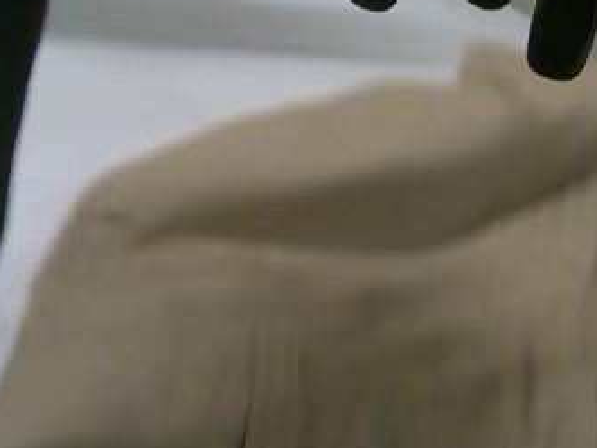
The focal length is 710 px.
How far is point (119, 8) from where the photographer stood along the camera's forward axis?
17.77 inches

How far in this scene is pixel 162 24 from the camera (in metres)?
0.45

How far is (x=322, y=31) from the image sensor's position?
54.6 centimetres

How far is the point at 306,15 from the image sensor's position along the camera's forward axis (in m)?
0.56

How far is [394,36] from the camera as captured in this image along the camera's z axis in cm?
59.7

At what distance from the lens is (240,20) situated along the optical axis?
50.7cm

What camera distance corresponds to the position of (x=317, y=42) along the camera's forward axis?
525 millimetres

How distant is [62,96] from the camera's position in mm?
353
